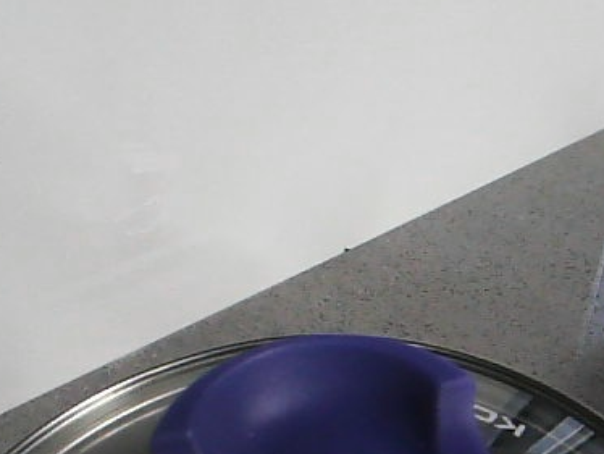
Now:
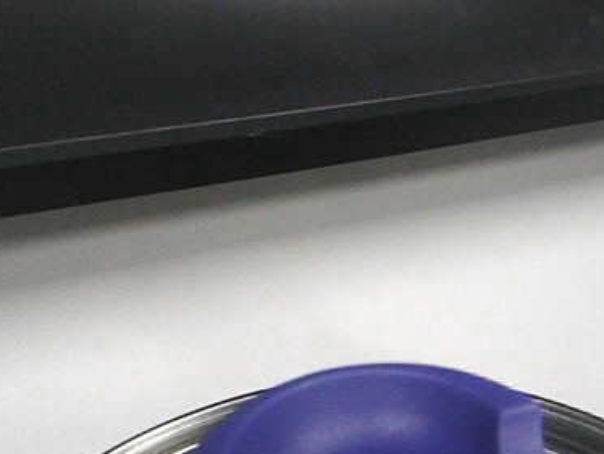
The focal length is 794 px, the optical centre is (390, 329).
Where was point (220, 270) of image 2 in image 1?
out of view
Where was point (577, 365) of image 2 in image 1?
[129, 68]
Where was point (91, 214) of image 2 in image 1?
out of view
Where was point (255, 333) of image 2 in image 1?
out of view
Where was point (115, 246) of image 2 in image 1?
out of view
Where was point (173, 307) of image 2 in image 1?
out of view
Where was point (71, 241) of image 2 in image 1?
out of view
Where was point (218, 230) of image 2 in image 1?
out of view
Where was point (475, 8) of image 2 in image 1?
out of view
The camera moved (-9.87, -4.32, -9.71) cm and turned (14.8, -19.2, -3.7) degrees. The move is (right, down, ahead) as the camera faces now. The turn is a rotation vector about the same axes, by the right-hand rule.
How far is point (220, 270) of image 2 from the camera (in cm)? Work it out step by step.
Match in image 1: out of view, so can't triangulate
Depth ≈ 36.1 cm
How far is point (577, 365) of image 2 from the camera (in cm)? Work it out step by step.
Match in image 1: (129, 68)
Lens distortion: small
Corrected for the turn = (129, 68) rotated by (-14.8, 19.2, 3.7) degrees = (420, 284)
Shift in x = 420 − 577 = -157 px
Pixels from centre = 420 − 390 = 30 px
Depth = (focal length × move right − pixels from centre × move ahead) / shift = (794 × (-9.87) − 30 × (-9.71)) / (-157) = (-7836.78 − (-291.3)) / (-157) = -7545.48 / (-157) = 48.1 cm
